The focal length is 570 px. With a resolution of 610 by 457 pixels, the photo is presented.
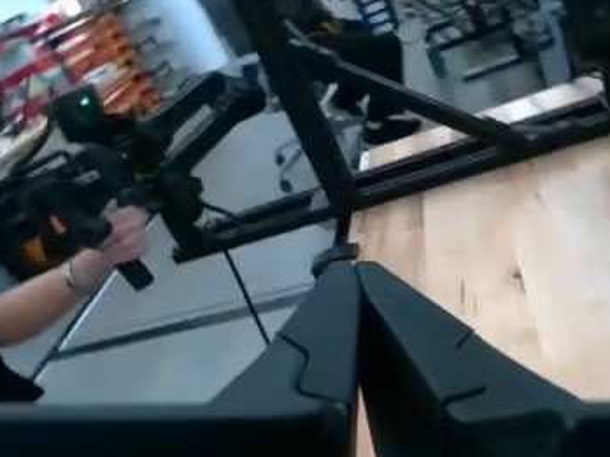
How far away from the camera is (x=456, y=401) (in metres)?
0.062

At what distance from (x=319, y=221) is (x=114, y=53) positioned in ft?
14.704

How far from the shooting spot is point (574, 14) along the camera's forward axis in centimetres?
45.3

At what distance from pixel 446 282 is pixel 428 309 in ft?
1.602

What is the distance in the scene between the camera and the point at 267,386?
0.063 metres

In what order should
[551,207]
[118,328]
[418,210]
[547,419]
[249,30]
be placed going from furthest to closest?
[118,328] → [418,210] → [249,30] → [551,207] → [547,419]

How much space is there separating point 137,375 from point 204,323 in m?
0.312

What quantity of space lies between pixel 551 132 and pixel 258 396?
0.686 meters

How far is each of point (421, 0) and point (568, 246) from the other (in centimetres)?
181.6

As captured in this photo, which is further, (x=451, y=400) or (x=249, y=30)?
(x=249, y=30)

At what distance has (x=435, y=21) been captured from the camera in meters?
2.144

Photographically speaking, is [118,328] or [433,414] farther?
[118,328]

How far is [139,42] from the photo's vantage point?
4.834 meters

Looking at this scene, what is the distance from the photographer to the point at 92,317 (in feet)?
8.871

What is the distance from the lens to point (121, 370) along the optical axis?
87.04 inches

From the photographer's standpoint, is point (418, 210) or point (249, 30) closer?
point (249, 30)

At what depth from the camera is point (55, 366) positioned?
8.097ft

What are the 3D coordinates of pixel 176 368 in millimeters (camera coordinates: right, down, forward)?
(-464, 502, 2081)

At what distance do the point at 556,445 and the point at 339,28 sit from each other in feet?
8.413

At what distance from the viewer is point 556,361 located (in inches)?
16.83

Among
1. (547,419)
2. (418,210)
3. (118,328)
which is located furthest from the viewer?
(118,328)

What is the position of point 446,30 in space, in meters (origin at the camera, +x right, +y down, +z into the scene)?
(0.546, -0.767, 2.165)

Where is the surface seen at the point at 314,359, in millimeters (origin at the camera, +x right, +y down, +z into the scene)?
(1, 16, 70)
